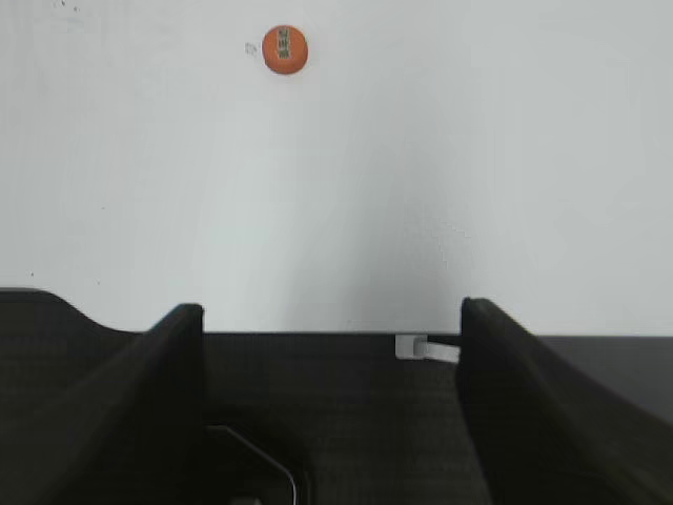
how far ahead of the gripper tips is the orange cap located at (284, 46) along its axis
About 25.1cm, forward only.
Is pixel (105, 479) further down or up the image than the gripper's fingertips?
In the image, pixel (105, 479) appears further down.
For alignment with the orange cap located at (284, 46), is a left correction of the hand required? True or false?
true
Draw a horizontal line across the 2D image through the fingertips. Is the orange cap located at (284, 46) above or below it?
The orange cap located at (284, 46) appears above the fingertips in the 2D image.
